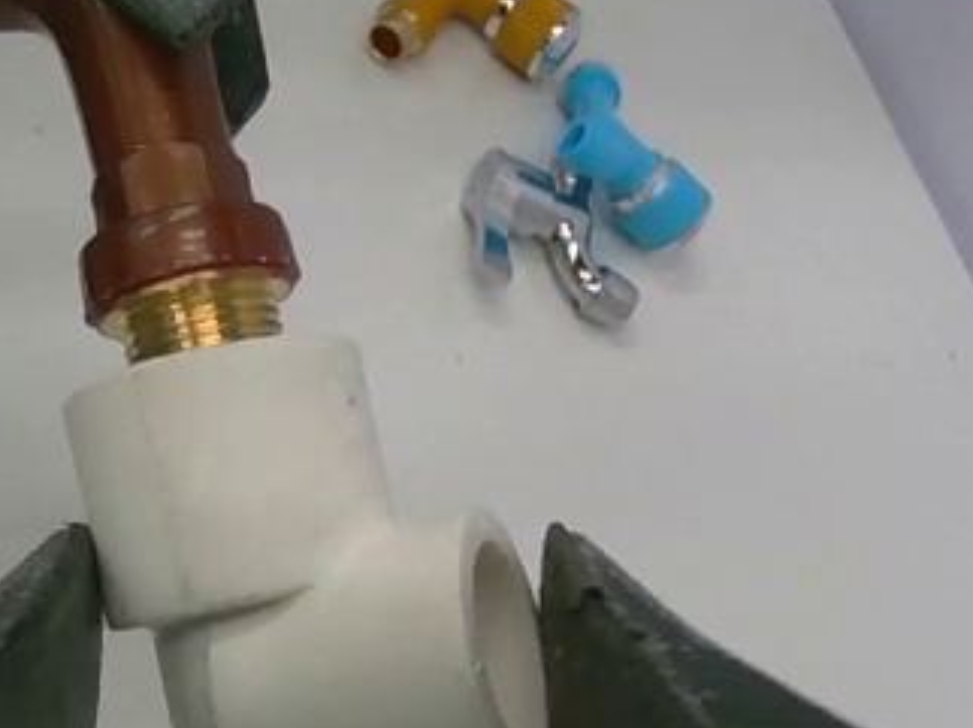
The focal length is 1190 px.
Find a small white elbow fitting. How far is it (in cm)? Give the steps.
Pixel: (352, 669)
Edge pixels: (120, 627), (510, 541)
Apparent size = √((510 − 120)² + (627 − 541)²) = 399 px
True size ≈ 4.6 cm
Depth = focal length × true size / apparent size = 1190 × 4.6 / 399 = 13.7 cm
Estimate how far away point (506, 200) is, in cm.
49.1
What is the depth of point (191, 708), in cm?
13.3
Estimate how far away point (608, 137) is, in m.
0.503
